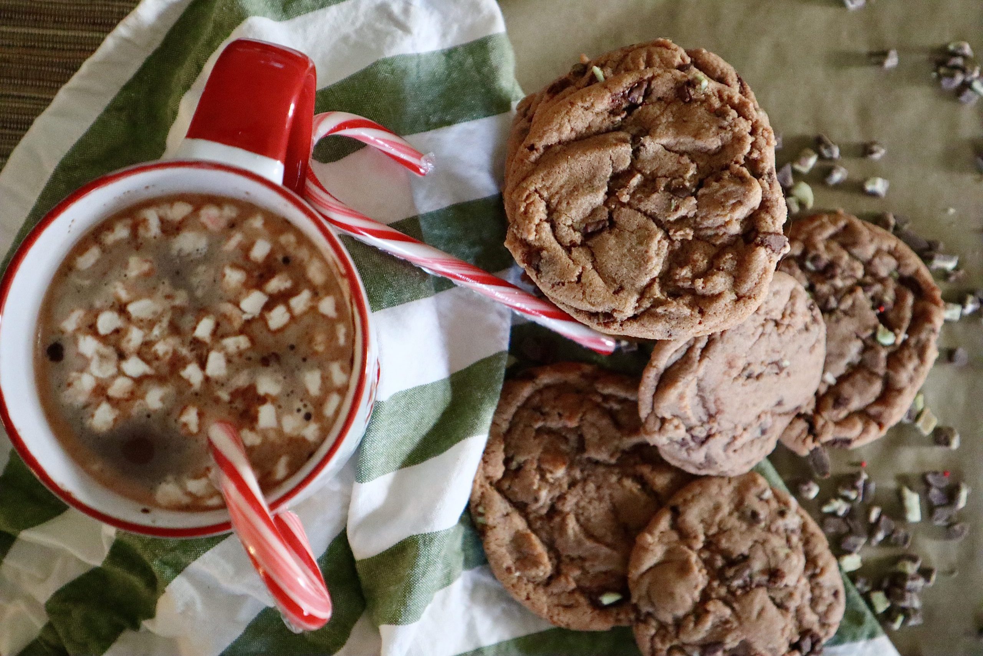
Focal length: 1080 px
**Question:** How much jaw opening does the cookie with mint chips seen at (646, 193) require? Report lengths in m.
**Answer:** Around 0.082 metres, I'd say.

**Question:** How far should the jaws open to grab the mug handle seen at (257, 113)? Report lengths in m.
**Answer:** Approximately 0.029 metres.

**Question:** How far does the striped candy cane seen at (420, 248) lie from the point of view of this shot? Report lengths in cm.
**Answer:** I'd say 32.3 centimetres.

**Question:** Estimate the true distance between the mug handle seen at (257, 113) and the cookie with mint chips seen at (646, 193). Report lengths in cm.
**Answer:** That's roughly 11.1 centimetres.

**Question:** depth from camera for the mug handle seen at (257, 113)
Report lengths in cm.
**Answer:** I'd estimate 27.5 centimetres.

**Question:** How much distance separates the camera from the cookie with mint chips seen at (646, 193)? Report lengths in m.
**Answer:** Roughly 0.310 metres.

